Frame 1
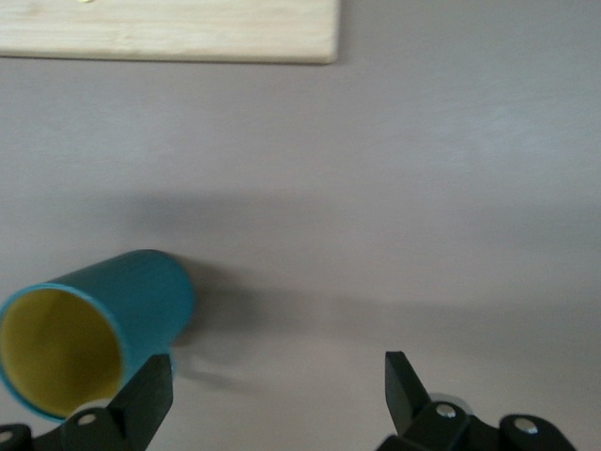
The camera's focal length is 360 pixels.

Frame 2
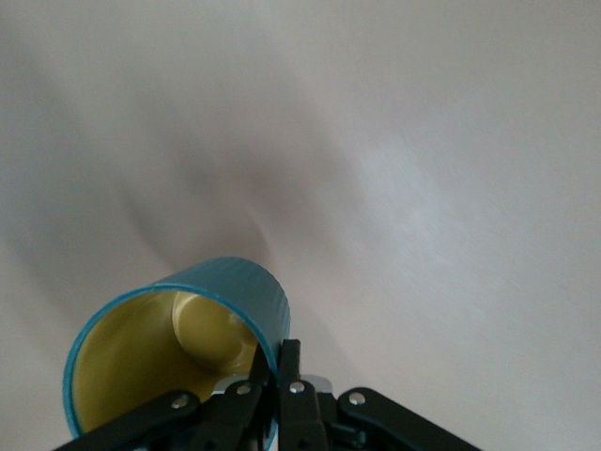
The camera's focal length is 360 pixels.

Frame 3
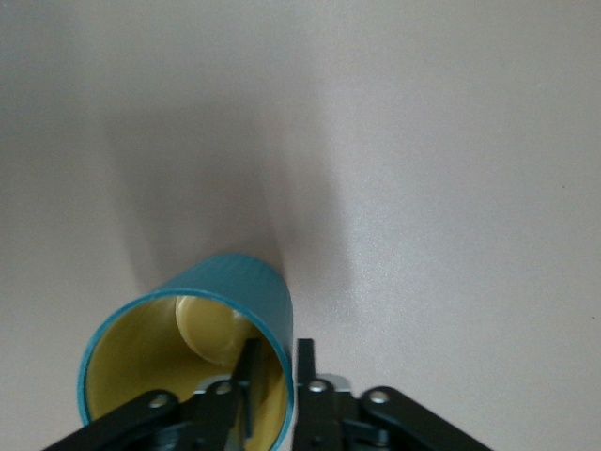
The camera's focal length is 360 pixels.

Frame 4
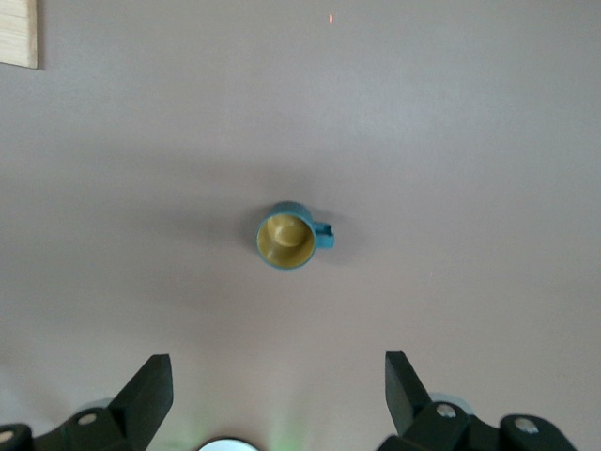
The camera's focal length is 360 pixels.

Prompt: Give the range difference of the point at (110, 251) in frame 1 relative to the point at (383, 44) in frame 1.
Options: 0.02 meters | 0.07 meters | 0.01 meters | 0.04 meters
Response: 0.04 meters

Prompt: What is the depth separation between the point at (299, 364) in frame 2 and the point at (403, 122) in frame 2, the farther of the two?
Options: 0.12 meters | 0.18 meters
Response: 0.12 meters

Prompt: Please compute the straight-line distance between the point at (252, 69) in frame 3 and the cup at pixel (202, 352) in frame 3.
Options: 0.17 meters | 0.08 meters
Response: 0.17 meters

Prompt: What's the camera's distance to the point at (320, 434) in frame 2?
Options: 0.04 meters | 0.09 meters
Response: 0.09 meters

